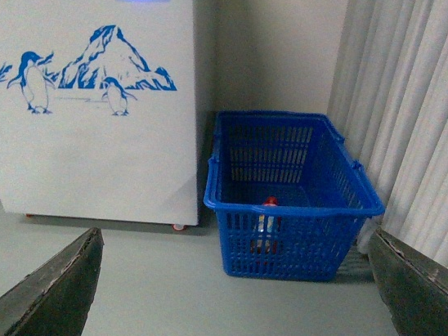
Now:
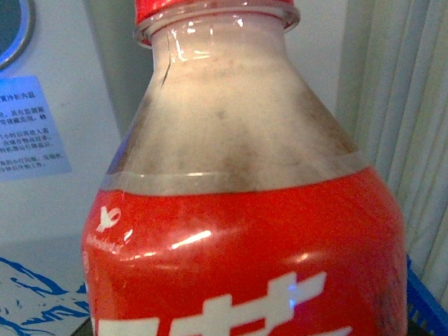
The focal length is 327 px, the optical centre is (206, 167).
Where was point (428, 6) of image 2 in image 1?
out of view
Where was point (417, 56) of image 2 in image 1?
out of view
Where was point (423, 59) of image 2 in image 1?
out of view
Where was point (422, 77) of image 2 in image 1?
out of view
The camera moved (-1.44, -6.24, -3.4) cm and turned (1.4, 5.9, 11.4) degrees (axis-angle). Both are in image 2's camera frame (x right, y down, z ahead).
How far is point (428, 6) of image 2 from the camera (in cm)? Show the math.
Same point in image 1: out of view, so can't triangulate
Estimated depth ≈ 43.1 cm
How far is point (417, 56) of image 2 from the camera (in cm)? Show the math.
Same point in image 1: out of view, so can't triangulate
Estimated depth ≈ 46.9 cm
